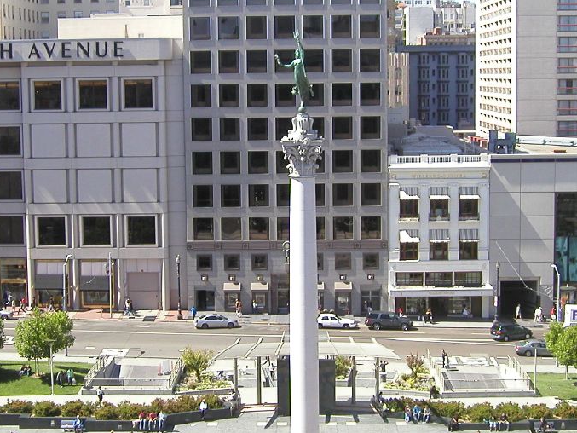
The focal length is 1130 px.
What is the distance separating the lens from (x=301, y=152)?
5212 cm

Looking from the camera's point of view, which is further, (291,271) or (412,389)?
(412,389)

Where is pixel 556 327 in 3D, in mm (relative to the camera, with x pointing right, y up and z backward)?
(18423, -7616, -79005)

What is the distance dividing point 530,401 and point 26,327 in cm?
3384

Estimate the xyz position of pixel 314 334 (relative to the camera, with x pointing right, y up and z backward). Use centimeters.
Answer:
(120, -542, -5241)

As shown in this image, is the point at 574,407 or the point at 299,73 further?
the point at 574,407

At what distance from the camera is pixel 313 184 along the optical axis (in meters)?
52.7

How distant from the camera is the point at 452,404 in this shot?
7176 cm

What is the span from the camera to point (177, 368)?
78254mm

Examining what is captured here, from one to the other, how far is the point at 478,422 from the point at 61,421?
25.3 metres

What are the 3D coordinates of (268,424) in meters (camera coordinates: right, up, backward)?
(-1.23, -12.78, -70.37)

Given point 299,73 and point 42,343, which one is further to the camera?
point 42,343

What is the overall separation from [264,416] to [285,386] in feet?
10.1

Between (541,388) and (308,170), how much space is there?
32456mm

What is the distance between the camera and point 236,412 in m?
72.0

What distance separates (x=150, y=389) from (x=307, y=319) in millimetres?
25836

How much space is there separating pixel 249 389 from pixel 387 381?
30.9 feet

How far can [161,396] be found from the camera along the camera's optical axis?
74.2 m

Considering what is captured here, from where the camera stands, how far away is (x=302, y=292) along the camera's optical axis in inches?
2052

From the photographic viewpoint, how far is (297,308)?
52227 millimetres

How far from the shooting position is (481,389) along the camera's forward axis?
75357 millimetres
